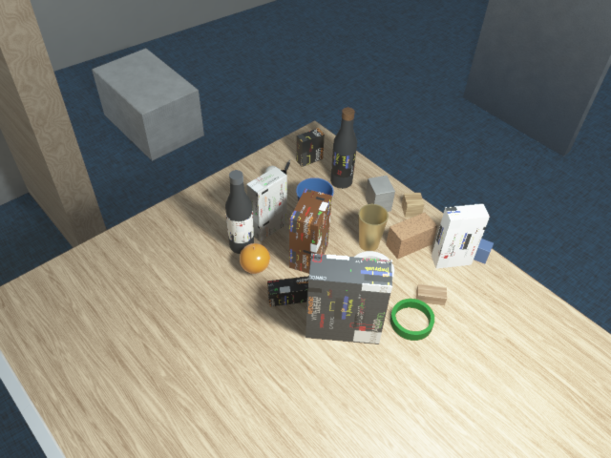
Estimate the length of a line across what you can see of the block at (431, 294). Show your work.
Actual size ≈ 6.7 cm
Endpoints: (416, 292), (446, 296)
Size in pixels = √((446 − 416)² + (296 − 292)²) = 30 px
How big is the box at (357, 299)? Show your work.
Actual size ≈ 15.5 cm
Endpoints: (308, 295), (388, 302)
Size in pixels = √((388 − 308)² + (302 − 295)²) = 80 px
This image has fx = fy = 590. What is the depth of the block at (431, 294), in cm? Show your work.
Depth = focal length × actual size / size in pixels = 590 × 6.7 / 30 = 131.8 cm
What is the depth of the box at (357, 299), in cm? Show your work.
Depth = focal length × actual size / size in pixels = 590 × 15.5 / 80 = 114.3 cm
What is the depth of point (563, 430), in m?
1.148
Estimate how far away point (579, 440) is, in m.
1.136
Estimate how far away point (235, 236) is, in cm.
137.5
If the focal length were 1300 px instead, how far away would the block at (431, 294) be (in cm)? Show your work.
Depth = focal length × actual size / size in pixels = 1300 × 6.7 / 30 = 290.3 cm
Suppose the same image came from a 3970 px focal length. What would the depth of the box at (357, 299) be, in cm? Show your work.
Depth = focal length × actual size / size in pixels = 3970 × 15.5 / 80 = 769.2 cm
